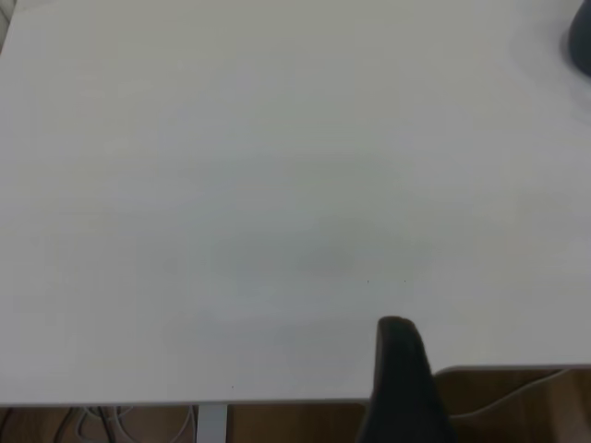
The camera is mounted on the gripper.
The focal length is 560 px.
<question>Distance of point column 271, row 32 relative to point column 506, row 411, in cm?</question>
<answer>approximately 95.7 centimeters</answer>
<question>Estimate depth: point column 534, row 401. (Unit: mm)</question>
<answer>approximately 1211 millimeters</answer>
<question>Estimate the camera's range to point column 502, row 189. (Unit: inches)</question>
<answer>approximately 20.8 inches</answer>
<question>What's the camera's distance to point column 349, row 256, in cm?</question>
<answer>approximately 50.4 centimeters</answer>
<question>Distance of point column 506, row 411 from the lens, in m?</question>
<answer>approximately 1.204 meters</answer>
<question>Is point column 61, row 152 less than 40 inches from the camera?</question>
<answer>yep</answer>
